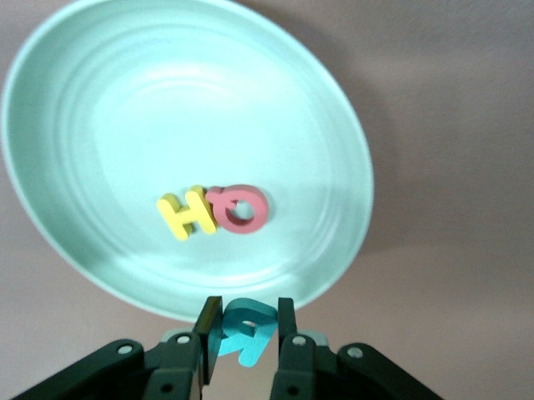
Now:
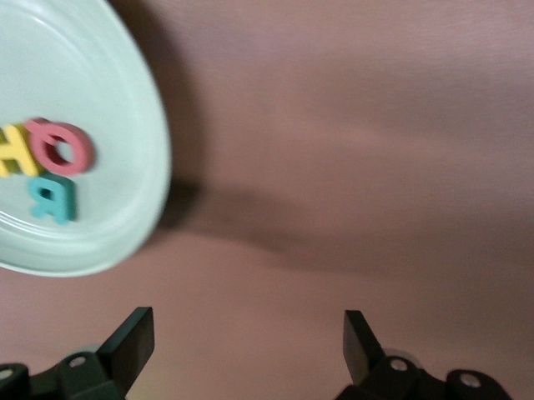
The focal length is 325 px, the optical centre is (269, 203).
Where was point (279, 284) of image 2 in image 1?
[466, 290]
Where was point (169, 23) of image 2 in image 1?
[342, 59]
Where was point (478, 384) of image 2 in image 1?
on the gripper
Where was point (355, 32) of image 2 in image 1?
out of view
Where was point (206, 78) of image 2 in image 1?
[384, 104]
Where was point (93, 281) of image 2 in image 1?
hidden
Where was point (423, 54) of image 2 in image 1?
out of view
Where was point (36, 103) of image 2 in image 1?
[209, 173]
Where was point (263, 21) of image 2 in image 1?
[449, 27]
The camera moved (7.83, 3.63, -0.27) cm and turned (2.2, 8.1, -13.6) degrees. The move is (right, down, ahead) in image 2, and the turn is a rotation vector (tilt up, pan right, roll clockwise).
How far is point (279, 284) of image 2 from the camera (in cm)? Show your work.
Match in image 1: (466, 290)
Lens distortion: small
Without the rotation = (466, 290) rotated by (-2.2, -8.1, 13.6) degrees = (385, 334)
Disparity in x = 385 - 279 = 106 px
Pixels from centre = 385 - 269 = 116 px
Depth = (focal length * move right - pixels from centre * move ahead) / disparity = (325 * 7.83 - 116 * (-0.27)) / 106 = (2544.75 - (-31.32)) / 106 = 2576.07 / 106 = 24.3 cm
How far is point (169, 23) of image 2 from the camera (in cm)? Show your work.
Match in image 1: (342, 59)
Lens distortion: small
Without the rotation = (342, 59) rotated by (-2.2, -8.1, 13.6) degrees = (323, 92)
Disparity in x = 323 - 169 = 154 px
Pixels from centre = 323 - 269 = 54 px
Depth = (focal length * move right - pixels from centre * move ahead) / disparity = (325 * 7.83 - 54 * (-0.27)) / 154 = (2544.75 - (-14.58)) / 154 = 2559.33 / 154 = 16.6 cm
